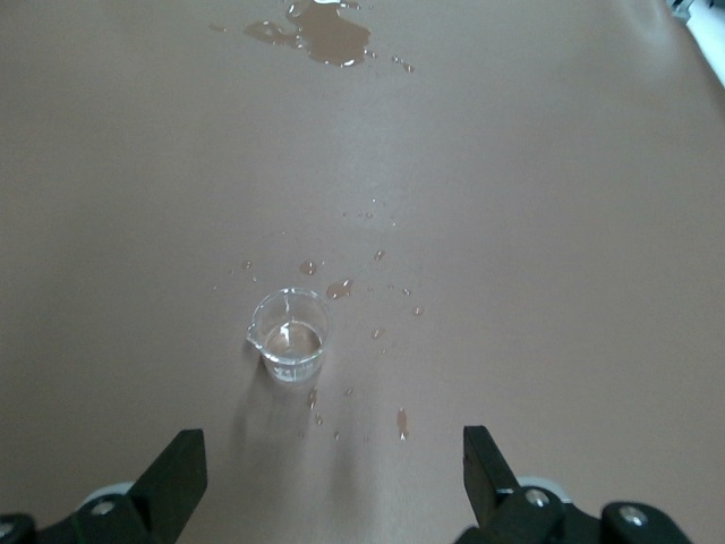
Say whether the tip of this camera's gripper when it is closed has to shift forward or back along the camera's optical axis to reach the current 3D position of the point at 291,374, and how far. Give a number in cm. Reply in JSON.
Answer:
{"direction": "forward", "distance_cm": 14.8}

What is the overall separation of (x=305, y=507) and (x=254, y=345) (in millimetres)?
113

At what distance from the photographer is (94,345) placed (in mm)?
305

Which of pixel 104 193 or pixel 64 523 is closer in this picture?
pixel 64 523

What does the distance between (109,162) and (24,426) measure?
218mm

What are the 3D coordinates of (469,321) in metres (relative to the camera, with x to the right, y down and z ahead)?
(0.084, 0.039, 0.354)

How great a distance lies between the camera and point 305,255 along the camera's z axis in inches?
14.20

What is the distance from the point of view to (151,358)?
1.003 ft

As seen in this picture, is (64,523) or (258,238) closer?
(64,523)

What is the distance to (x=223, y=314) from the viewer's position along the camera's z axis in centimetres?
32.8

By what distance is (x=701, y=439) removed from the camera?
336 millimetres

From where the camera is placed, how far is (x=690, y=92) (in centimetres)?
53.7

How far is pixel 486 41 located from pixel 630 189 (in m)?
0.247

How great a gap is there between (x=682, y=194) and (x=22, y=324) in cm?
60.4

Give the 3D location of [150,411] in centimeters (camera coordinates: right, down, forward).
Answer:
(-14.3, 9.2, 29.0)

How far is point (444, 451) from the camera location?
12.04 inches

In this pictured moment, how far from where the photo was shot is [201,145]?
0.397m

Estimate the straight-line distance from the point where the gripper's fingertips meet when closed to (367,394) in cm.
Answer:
15.5

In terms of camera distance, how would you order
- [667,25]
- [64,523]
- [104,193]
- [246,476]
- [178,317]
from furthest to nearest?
1. [667,25]
2. [104,193]
3. [178,317]
4. [246,476]
5. [64,523]

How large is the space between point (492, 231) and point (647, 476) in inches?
8.77

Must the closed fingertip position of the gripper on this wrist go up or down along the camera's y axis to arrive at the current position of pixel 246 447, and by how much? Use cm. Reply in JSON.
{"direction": "down", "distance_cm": 5.5}

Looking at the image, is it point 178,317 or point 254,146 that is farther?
point 254,146

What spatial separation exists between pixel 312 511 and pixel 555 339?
0.749 feet

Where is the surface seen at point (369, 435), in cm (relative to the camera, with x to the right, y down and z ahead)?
(0.3, 11.2, 30.3)

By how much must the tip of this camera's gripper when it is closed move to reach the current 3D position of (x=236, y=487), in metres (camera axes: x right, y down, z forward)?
(-0.071, 0.077, 0.113)

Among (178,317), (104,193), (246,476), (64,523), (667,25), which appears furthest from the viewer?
(667,25)

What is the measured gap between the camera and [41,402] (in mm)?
283
